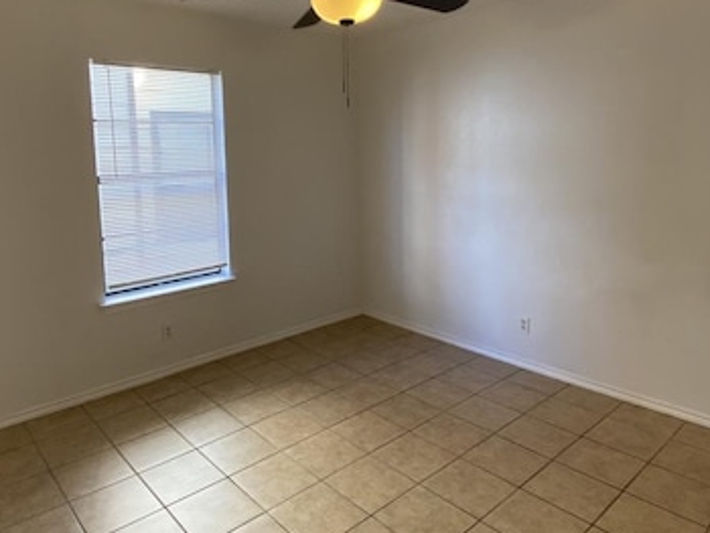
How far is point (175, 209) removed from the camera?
11.7ft

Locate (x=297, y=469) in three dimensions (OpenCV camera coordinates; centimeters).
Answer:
(-30, 98, 272)

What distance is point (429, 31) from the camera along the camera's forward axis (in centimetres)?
384

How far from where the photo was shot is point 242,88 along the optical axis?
3660 mm

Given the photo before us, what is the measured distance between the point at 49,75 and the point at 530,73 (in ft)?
9.76

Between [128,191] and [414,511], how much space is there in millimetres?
2459

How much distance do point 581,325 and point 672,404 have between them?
24.2 inches

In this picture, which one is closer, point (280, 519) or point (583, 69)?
point (280, 519)

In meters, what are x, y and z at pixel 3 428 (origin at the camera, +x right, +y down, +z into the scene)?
(-2.02, 0.91, 2.97)

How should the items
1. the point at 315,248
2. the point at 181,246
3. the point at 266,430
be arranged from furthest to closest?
the point at 315,248 > the point at 181,246 > the point at 266,430

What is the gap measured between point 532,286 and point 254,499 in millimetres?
2265

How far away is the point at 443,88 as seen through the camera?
3874 millimetres

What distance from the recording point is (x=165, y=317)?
3592 mm

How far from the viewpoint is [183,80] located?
3408 mm

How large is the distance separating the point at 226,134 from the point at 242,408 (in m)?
1.85

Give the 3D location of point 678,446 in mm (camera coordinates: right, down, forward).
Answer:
(1640, 894, 3008)

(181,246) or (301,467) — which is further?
(181,246)

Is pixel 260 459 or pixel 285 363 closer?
pixel 260 459

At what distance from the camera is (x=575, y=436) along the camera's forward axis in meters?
3.08

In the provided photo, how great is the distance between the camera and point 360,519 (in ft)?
7.89

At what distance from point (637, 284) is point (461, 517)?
1764 mm

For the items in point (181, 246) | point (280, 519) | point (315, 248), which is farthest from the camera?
point (315, 248)

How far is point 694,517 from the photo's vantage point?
98.3 inches
